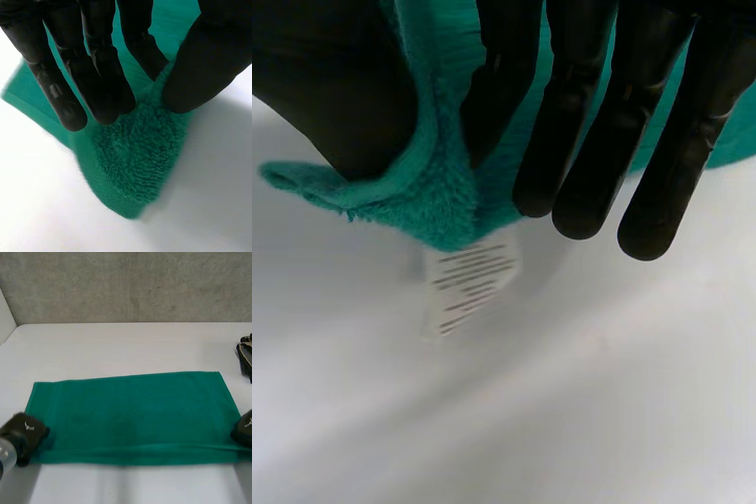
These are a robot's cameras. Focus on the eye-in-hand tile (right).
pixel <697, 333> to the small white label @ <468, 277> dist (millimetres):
130
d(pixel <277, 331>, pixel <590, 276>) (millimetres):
134
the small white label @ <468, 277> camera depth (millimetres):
179
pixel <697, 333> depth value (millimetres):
219
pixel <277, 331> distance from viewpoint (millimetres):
160
